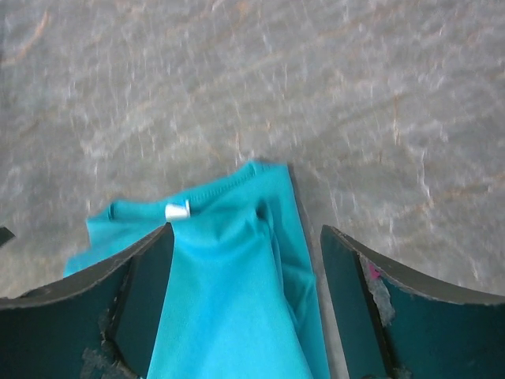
How far is the shirt @ [230, 293] in front of your fingers, counting only the direction they point (cm)? Just the number.

1.1

Tell me if the shirt @ [230, 293] is further right than the fingers.

nope

